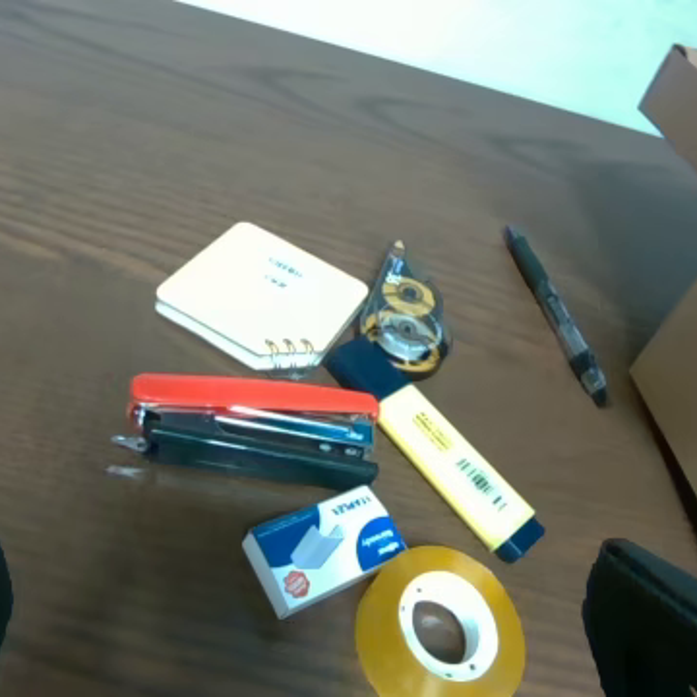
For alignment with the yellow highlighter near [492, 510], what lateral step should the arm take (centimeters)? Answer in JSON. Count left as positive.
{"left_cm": -8}
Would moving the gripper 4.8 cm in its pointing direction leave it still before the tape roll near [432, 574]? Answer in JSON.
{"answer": true}
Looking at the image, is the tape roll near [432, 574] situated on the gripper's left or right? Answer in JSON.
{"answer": "right"}
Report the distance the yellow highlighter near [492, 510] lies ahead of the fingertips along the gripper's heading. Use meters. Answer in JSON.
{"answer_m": 0.13}
